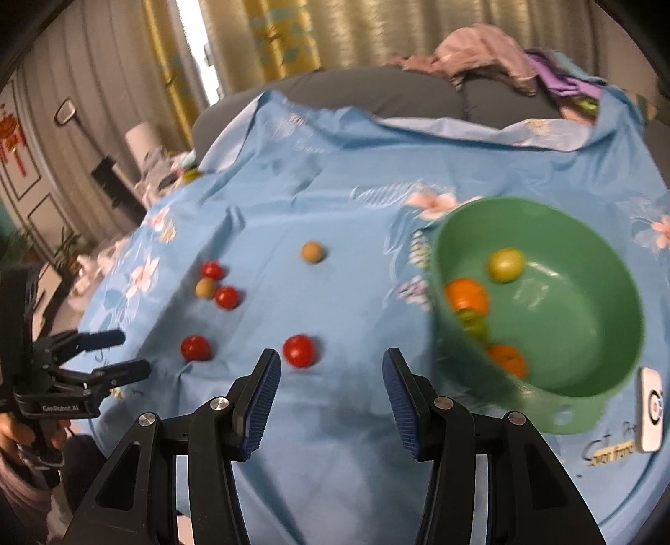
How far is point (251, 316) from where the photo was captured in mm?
264

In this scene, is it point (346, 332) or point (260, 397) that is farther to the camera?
point (346, 332)

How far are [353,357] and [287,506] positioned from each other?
13.4 cm

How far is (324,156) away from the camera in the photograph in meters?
0.52

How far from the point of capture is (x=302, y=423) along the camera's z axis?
167 millimetres

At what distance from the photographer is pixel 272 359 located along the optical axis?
0.347 ft

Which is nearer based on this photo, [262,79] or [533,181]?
[533,181]

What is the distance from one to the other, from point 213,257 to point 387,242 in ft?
0.77

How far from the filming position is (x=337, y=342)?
0.739 ft

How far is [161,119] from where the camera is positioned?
2.868 feet

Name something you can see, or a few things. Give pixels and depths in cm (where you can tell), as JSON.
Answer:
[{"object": "green bowl", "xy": [595, 369]}, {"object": "yellow-green fruit", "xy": [506, 264], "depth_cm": 21.5}]

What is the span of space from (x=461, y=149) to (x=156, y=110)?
4.468 feet

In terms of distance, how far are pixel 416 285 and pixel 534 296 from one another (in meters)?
0.14

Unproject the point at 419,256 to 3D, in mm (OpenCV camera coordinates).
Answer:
(80, -29, 231)

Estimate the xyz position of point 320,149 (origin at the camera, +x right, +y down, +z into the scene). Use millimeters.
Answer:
(-31, -329, 550)

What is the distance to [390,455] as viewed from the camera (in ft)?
0.46

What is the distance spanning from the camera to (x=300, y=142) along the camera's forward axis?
21.67 inches

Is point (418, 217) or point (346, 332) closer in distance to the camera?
point (346, 332)
